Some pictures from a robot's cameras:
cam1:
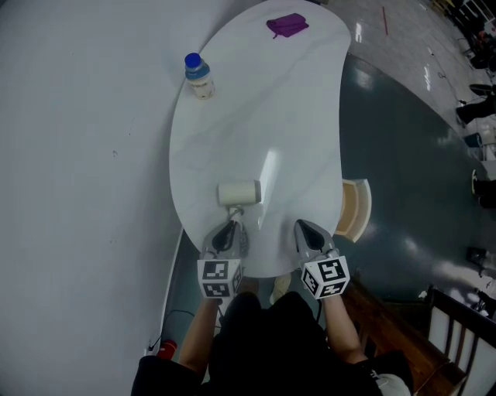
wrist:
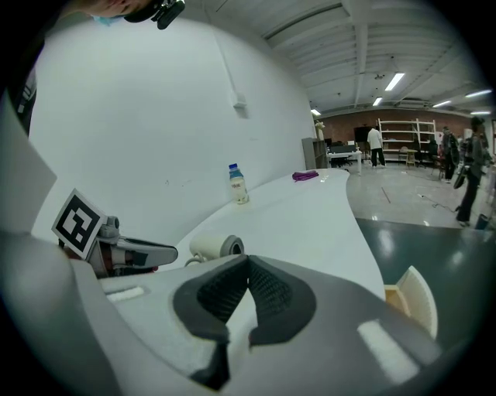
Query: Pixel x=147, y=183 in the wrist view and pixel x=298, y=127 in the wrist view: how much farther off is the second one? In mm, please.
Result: Approx. 942 millimeters
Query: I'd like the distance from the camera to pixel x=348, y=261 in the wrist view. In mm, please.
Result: Approx. 170 millimeters
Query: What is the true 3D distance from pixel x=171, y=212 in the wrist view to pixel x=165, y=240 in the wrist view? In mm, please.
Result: Approx. 128 millimeters
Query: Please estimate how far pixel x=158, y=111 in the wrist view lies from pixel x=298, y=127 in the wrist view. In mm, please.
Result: Approx. 1500 millimeters
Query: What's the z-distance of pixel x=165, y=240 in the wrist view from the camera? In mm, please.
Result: Approx. 420 millimeters
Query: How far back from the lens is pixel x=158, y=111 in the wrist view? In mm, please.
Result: Approx. 353 millimeters
